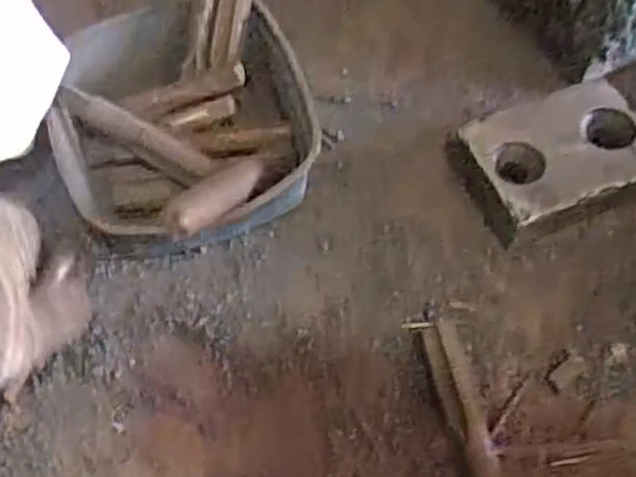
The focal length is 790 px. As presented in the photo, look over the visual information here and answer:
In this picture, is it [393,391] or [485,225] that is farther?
[485,225]

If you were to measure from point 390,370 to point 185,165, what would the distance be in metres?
0.163

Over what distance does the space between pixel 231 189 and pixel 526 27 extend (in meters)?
0.232

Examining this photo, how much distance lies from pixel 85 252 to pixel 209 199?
10.7 centimetres

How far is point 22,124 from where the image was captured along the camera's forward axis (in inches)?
17.15

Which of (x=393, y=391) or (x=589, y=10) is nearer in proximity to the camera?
(x=393, y=391)

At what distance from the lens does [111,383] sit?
431 millimetres

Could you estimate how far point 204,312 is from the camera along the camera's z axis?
1.496 ft

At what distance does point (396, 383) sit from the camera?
17.09 inches

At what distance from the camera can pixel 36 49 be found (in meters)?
0.433

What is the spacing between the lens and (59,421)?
0.420 m

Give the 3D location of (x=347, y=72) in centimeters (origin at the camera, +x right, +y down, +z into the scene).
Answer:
(1.8, -10.9, 54.2)

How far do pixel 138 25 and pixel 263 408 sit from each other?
0.809ft

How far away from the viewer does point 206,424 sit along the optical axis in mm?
422

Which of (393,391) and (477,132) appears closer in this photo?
(393,391)

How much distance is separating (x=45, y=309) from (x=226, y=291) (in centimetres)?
12.5

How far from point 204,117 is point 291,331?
13.5 cm

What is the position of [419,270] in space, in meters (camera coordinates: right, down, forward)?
(0.058, 0.019, 0.474)

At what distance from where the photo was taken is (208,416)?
0.425 m

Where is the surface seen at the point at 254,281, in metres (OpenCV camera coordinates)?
(-0.038, 0.026, 0.468)

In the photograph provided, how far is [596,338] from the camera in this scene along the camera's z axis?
0.449 metres
